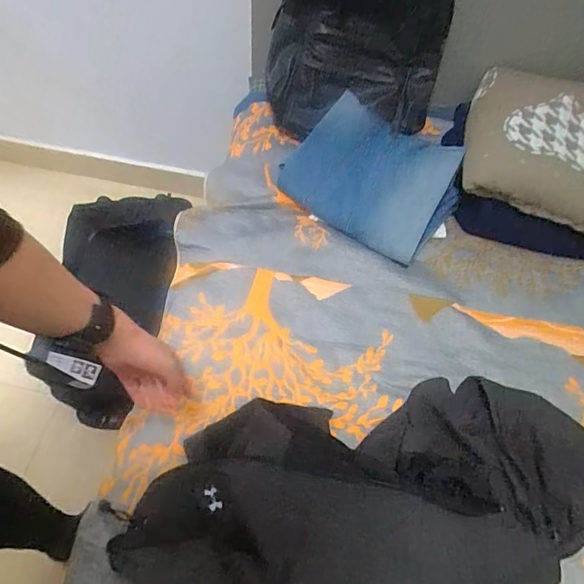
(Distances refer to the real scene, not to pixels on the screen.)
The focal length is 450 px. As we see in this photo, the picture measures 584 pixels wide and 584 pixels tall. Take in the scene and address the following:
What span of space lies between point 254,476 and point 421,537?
23.9 cm

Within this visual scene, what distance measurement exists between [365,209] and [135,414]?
574 mm

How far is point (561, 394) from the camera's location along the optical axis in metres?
0.77

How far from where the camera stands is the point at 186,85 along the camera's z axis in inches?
55.37

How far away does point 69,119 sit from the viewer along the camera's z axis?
1533mm

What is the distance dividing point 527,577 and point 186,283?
704 millimetres

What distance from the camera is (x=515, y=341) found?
818 mm

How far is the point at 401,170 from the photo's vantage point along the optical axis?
0.92 m

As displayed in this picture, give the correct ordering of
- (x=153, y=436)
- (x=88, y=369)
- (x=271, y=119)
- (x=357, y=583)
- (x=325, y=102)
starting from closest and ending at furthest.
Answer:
(x=88, y=369) → (x=357, y=583) → (x=153, y=436) → (x=325, y=102) → (x=271, y=119)

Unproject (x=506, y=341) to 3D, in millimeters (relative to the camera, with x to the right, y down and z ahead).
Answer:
(391, 90, 819)

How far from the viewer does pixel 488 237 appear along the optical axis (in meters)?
0.90

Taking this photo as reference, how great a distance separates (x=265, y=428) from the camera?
0.67 meters

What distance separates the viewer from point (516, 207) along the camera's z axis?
0.86 metres

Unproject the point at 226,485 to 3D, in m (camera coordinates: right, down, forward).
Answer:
(-0.096, 0.282, 0.658)

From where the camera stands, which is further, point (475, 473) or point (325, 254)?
point (325, 254)

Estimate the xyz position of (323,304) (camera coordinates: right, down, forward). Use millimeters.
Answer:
(59, 23, 845)

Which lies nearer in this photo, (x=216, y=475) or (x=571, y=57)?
(x=216, y=475)

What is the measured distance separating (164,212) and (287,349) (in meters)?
0.67

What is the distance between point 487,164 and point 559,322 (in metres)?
0.32

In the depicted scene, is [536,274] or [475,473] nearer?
[475,473]

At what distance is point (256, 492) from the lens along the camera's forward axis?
2.114ft

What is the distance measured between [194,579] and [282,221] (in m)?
0.62

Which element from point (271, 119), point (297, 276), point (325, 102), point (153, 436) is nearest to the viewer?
point (153, 436)
